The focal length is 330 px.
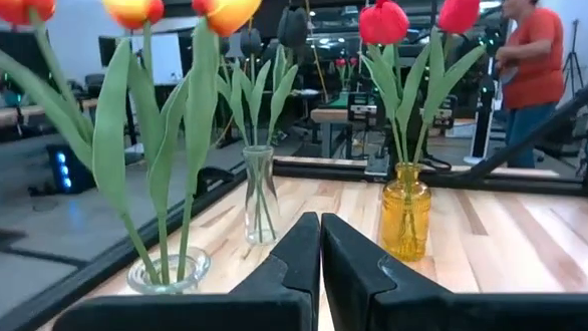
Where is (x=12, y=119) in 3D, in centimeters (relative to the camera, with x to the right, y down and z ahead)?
(-247.6, -40.1, 279.7)

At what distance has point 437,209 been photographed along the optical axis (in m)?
0.607

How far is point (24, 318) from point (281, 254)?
40.0 cm

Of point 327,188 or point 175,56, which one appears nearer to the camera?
point 327,188

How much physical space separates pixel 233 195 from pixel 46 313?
395 mm

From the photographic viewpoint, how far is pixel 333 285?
0.084 meters

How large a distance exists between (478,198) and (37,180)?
4.042m

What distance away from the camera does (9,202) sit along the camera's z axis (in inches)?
117.72

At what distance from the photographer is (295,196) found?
686 millimetres

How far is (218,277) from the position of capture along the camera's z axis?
414mm

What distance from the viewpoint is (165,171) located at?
0.662ft

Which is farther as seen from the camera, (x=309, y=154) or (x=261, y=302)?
(x=309, y=154)

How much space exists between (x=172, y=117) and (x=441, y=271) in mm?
380

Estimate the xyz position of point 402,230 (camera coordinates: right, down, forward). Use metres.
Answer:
(0.144, 0.086, 0.430)

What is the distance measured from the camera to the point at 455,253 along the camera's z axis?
0.460 metres

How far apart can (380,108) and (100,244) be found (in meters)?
2.254

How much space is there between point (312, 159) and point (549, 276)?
0.630m

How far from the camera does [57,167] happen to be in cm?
308.0

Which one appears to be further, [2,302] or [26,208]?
[26,208]

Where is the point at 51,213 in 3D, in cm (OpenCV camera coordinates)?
(-207.2, 40.7, 271.0)

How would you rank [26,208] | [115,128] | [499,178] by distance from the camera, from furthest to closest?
[26,208]
[499,178]
[115,128]

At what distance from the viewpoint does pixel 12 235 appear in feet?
7.663

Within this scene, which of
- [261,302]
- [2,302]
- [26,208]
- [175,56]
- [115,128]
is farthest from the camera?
[175,56]
